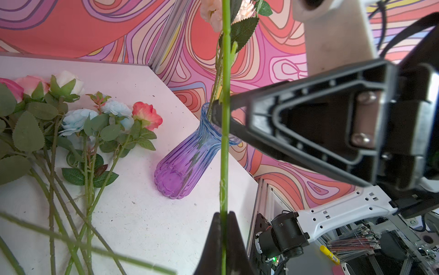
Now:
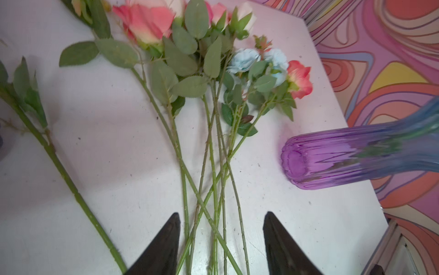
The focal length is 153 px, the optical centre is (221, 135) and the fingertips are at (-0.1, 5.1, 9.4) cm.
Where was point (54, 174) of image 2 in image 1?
out of view
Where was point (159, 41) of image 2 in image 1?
out of view
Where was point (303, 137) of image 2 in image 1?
[169, 158]
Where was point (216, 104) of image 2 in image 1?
[54, 172]
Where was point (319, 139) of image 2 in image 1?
[180, 153]
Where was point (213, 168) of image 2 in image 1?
[67, 239]
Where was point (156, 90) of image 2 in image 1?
out of view
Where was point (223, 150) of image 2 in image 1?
[77, 213]
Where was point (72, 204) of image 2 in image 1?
out of view
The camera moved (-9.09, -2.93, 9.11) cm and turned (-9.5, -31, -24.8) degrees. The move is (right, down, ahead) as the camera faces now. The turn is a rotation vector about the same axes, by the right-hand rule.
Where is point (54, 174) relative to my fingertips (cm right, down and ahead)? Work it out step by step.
Match in image 1: out of view, so can't triangulate
Estimated depth ≈ 16.4 cm
Right of the camera ≈ -17.9 cm
Down from the camera ≈ 3.9 cm
Offset = (right, down, depth) - fingertips = (-17.9, 3.9, 16.4) - (-0.1, 5.1, 9.4) = (-17.8, -1.2, 7.0) cm
Between the fingers? no
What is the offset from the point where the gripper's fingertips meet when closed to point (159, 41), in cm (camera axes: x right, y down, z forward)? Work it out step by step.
Match in image 1: out of view, so can't triangulate
Estimated depth ≈ 22.9 cm
Right of the camera ≈ -9.2 cm
Down from the camera ≈ -13.1 cm
Offset = (right, down, depth) - fingertips = (-9.2, -13.1, 22.9) - (-0.1, 5.1, 9.4) = (-9.1, -18.2, 13.5) cm
Between the fingers? no
